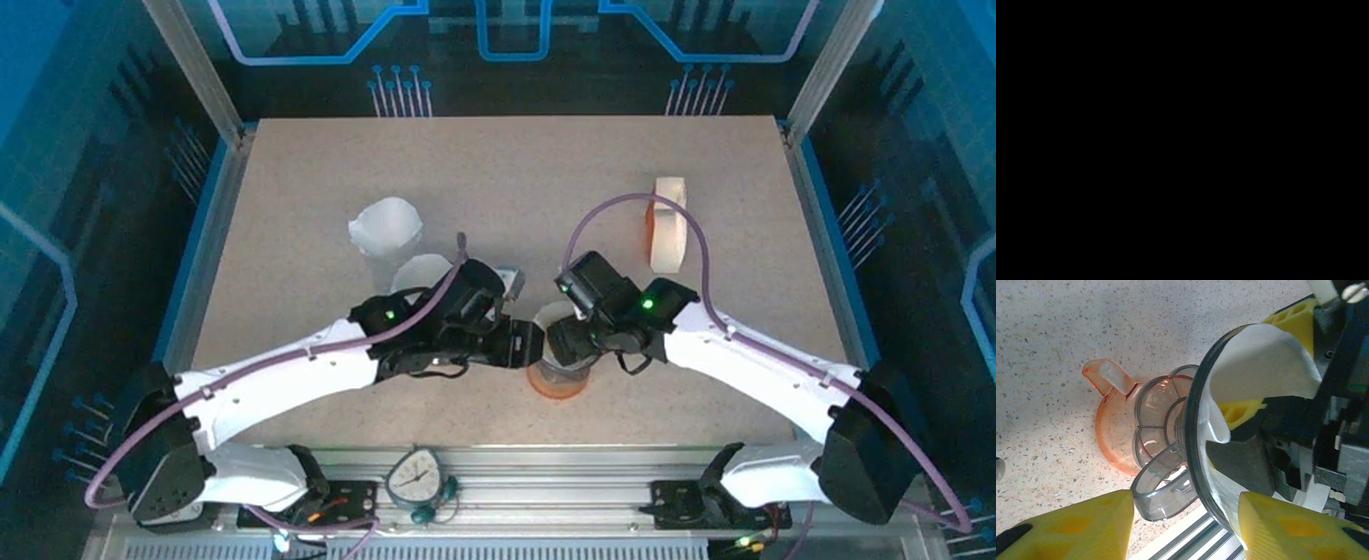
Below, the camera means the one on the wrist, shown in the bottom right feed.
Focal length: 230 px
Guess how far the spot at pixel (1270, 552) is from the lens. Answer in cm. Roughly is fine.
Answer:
The camera is 6 centimetres from the spot at pixel (1270, 552).
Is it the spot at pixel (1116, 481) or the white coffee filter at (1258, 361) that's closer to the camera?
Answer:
The white coffee filter at (1258, 361) is closest.
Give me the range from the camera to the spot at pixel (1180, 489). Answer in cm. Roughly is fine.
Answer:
The camera is 10 centimetres from the spot at pixel (1180, 489).
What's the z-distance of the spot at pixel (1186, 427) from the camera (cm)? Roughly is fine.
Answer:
9 centimetres from the camera.
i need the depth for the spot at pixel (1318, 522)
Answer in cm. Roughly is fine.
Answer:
It's roughly 6 centimetres from the lens.
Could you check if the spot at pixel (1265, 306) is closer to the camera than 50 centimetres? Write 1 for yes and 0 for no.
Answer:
1
